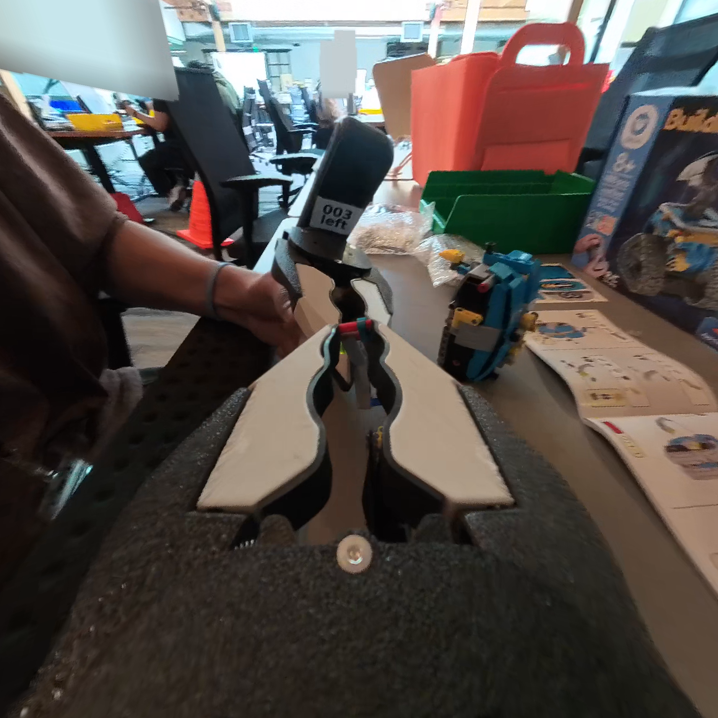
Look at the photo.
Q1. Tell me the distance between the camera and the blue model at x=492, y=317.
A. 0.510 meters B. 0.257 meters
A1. B

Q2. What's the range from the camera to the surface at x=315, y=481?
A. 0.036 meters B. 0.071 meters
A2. B

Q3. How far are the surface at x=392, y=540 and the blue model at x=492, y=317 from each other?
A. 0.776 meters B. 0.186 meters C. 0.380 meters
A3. B

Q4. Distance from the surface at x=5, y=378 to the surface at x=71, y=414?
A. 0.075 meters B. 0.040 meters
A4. A

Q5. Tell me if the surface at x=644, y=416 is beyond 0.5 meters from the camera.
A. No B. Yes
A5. A

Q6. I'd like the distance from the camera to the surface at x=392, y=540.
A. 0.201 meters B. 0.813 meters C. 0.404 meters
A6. A

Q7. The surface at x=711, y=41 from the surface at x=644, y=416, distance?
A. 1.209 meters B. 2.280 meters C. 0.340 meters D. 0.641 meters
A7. A

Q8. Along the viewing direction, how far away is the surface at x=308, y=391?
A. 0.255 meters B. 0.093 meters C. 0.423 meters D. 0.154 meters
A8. B

